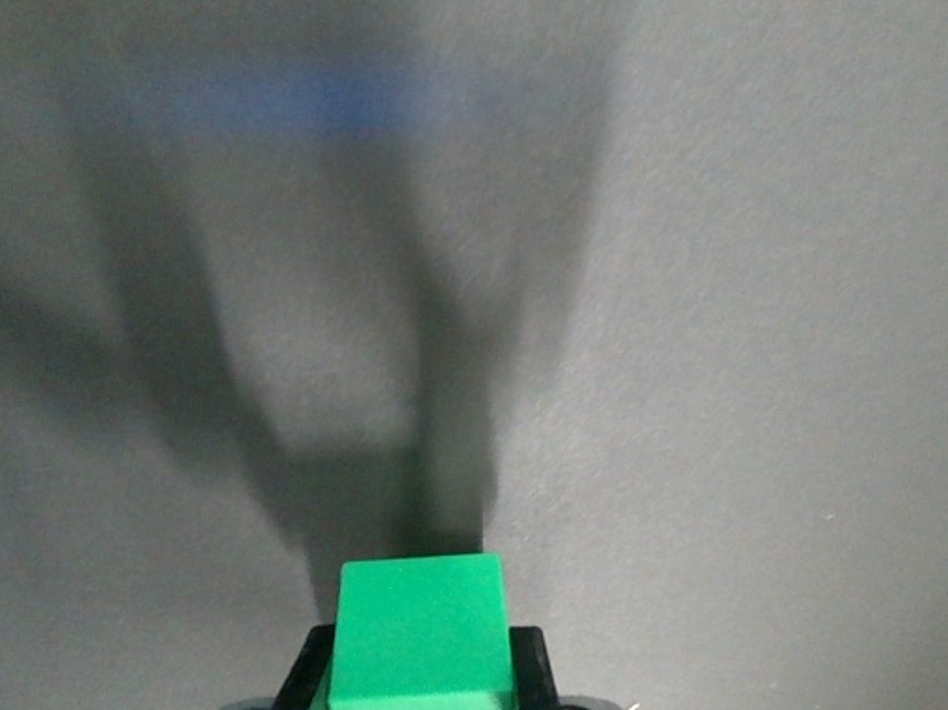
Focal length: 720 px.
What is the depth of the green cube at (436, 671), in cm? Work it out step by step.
True size ≈ 3.3 cm
Opposite edges: (333, 678), (511, 667)
Size in the image = √((511 - 333)² + (678 - 667)²) = 178 px
Depth = focal length · true size / size in the image = 720 · 3.3 / 178 = 13.3 cm
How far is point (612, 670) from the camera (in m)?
0.213
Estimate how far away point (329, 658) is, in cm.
14.7
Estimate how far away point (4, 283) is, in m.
0.128
